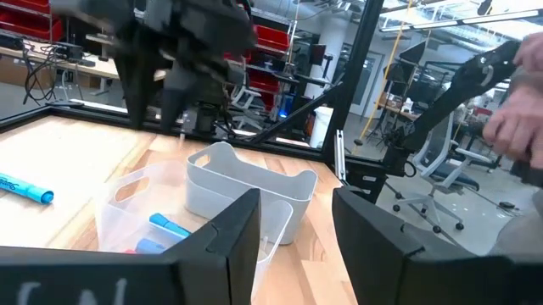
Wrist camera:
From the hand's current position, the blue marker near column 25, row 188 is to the left.
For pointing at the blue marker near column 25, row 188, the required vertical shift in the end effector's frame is down.
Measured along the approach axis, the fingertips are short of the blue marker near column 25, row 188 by 226 millimetres.
